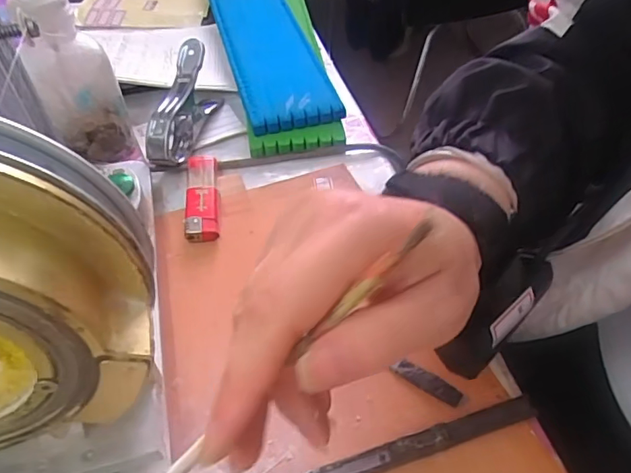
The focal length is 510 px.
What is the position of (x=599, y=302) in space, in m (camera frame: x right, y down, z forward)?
(0.159, 0.037, 0.282)

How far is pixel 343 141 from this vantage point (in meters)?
0.421

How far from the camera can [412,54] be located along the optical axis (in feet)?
5.480

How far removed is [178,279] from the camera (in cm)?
33.7

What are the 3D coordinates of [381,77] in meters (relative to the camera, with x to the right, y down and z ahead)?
(0.214, -0.518, 1.663)

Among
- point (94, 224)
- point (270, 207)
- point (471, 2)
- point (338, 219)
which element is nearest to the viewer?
point (94, 224)

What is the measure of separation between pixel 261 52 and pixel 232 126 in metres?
0.093

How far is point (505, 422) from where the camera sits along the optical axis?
0.266 m

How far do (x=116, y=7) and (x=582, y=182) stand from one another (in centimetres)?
55.0

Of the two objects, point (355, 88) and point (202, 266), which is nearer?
point (202, 266)

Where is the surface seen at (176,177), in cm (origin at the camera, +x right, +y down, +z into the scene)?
(-11.1, -4.7, 41.3)

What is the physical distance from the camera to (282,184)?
0.403m

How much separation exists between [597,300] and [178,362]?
0.241 metres

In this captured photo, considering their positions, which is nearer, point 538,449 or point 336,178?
point 538,449

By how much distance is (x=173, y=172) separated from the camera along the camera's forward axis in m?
0.413

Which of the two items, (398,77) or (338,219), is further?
(398,77)

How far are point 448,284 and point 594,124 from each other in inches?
5.67

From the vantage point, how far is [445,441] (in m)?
0.257

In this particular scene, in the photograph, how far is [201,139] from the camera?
1.445 feet

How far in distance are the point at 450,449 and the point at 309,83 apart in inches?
12.63

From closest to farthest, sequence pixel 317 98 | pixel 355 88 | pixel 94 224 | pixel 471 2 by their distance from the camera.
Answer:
1. pixel 94 224
2. pixel 317 98
3. pixel 471 2
4. pixel 355 88

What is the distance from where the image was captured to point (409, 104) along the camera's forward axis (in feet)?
4.515

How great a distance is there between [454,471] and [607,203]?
0.532 ft
